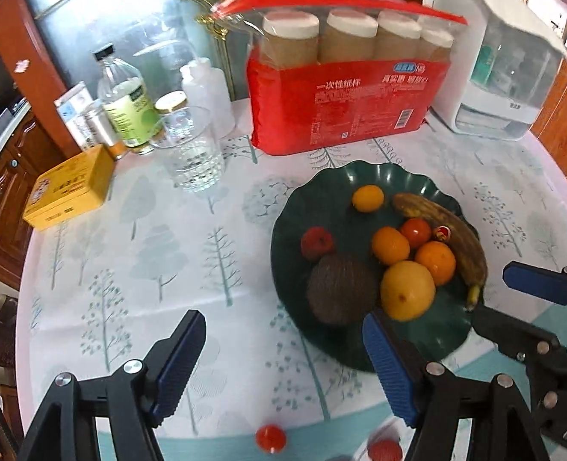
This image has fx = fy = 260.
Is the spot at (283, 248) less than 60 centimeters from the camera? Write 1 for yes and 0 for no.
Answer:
1
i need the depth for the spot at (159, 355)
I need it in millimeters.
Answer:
about 78 millimeters
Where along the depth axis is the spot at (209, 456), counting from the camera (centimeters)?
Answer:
about 17.4 centimeters
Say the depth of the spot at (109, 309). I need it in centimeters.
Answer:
about 25.3 centimeters
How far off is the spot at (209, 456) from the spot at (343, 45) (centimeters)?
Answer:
about 43.2 centimeters
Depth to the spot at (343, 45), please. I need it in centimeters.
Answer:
about 22.1 centimeters
